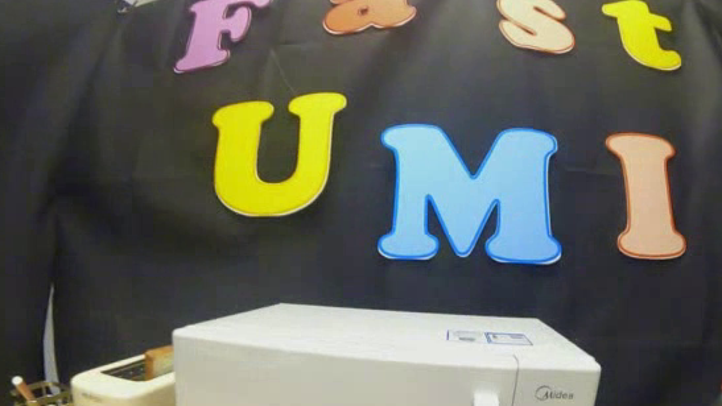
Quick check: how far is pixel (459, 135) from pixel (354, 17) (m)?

0.473 meters

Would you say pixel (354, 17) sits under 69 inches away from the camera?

yes

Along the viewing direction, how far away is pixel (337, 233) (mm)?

848 millimeters

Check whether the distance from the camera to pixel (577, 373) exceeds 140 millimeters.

yes

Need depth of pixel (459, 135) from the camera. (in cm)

86.0 centimeters

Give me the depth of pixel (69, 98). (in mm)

1011 millimeters

